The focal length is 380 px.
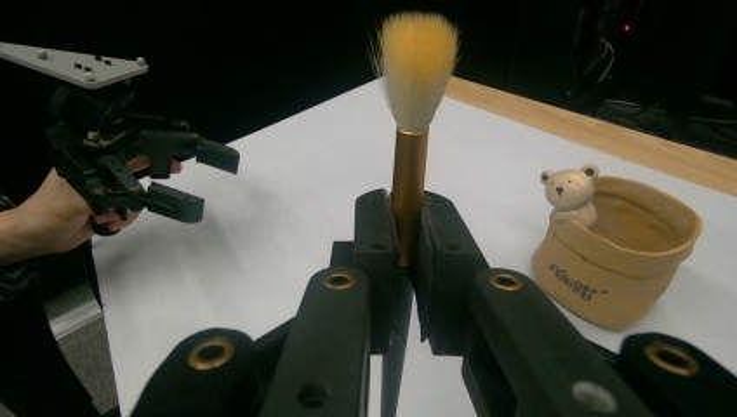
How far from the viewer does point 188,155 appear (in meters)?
0.35

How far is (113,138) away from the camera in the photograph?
0.30 metres

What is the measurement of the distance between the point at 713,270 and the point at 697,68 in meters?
1.41

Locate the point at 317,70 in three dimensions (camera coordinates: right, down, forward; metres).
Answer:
(-0.142, -0.386, 1.057)

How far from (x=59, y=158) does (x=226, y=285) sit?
15.9cm

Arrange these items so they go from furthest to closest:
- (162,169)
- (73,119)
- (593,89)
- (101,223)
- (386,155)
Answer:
(593,89), (386,155), (162,169), (101,223), (73,119)

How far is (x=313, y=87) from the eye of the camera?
3.516 feet

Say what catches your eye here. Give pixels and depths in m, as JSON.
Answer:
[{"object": "small bear", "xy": [567, 191], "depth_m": 0.227}]

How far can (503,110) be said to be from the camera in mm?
553

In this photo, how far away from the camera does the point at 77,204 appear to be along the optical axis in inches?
11.63

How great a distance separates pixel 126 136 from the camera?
0.31 metres

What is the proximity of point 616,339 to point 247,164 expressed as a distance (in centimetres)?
43.4

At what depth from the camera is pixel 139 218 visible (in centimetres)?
43.9

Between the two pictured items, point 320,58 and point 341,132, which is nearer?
point 341,132

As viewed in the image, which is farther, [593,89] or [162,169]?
[593,89]

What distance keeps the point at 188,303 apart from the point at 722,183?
1.735 ft

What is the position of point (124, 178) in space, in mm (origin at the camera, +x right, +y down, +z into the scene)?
(-176, -22, 271)

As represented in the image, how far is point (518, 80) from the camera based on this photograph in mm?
1498
